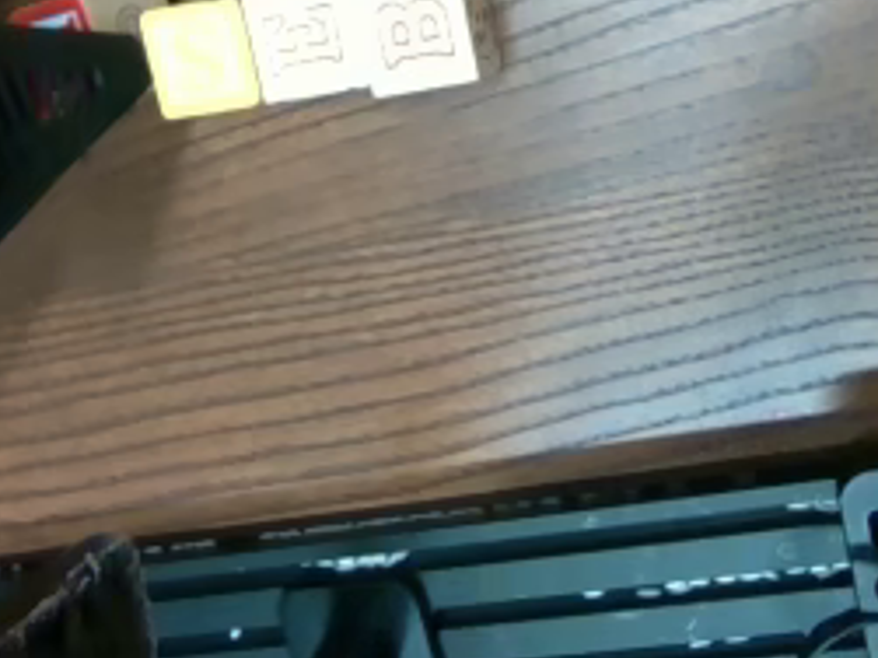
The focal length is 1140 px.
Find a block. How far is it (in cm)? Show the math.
Pixel: (194, 33)
Endpoints: (188, 4), (210, 114)
Size in the image = sqrt((210 - 188)^2 + (114 - 4)^2) = 112 px
Real size ≈ 3.0 cm
Depth = focal length * real size / size in the image = 1140 * 3.0 / 112 = 30.5 cm
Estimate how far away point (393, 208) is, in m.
0.339
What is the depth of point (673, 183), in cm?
32.2
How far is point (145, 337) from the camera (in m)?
0.364
